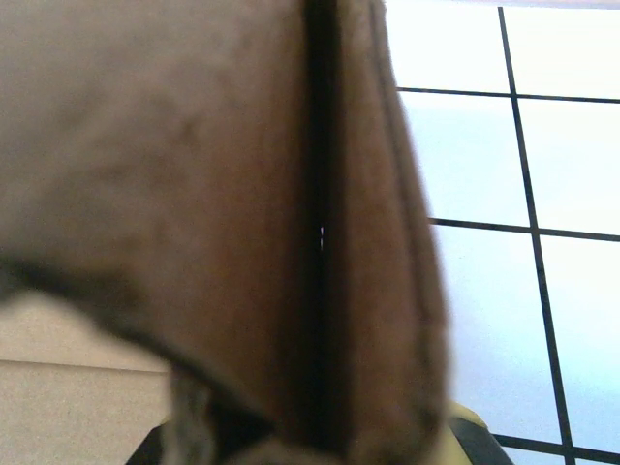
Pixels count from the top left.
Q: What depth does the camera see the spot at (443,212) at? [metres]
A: The depth is 0.204 metres.
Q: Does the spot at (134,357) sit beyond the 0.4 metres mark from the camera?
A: No.
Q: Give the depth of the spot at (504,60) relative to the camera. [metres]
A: The camera is 0.259 metres from the spot at (504,60).
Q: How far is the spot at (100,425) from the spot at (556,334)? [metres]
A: It's about 0.205 metres.
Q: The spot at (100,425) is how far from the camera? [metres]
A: 0.164 metres or so.
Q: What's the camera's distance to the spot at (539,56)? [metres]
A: 0.259 metres, roughly.
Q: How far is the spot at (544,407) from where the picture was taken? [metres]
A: I'd say 0.157 metres.
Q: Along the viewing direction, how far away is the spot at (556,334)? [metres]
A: About 0.170 metres.
